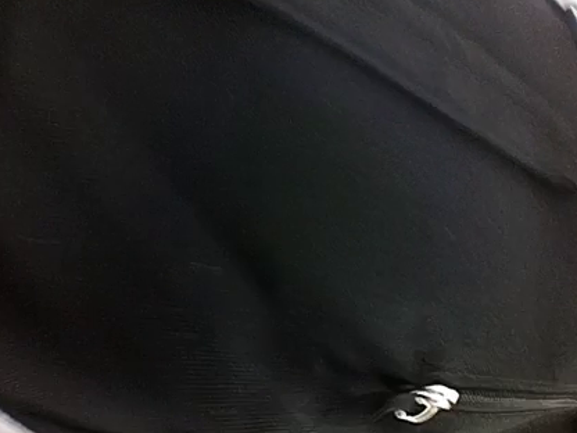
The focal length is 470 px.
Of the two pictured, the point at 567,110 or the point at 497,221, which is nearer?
the point at 497,221

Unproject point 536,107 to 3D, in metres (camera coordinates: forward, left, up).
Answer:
(0.214, -0.126, 0.056)

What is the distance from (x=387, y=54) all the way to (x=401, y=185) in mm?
49

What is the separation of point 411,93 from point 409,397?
11.4 centimetres

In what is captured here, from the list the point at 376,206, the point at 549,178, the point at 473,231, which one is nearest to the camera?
the point at 376,206

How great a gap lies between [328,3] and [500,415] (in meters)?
0.184

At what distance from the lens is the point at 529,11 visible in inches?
9.05

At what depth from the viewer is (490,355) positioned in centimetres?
18.4

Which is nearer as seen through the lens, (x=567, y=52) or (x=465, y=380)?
(x=465, y=380)

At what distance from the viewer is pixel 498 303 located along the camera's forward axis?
0.188 meters

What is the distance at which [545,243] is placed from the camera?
20.7cm

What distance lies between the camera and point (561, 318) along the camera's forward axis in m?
0.208

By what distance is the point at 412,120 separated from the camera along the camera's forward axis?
17.0 centimetres

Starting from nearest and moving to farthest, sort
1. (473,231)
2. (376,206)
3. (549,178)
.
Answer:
(376,206)
(473,231)
(549,178)

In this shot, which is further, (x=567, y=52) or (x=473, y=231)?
(x=567, y=52)

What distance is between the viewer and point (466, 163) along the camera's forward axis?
0.601ft

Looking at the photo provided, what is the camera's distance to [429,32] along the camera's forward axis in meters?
0.180

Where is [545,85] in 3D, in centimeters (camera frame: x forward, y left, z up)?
(22.4, -14.0, 7.1)

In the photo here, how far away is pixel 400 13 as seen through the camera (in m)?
0.173

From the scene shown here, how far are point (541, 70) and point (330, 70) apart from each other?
14.6cm

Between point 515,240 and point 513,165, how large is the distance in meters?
0.034

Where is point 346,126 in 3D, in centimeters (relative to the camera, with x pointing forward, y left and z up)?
(15.6, -1.9, 3.0)
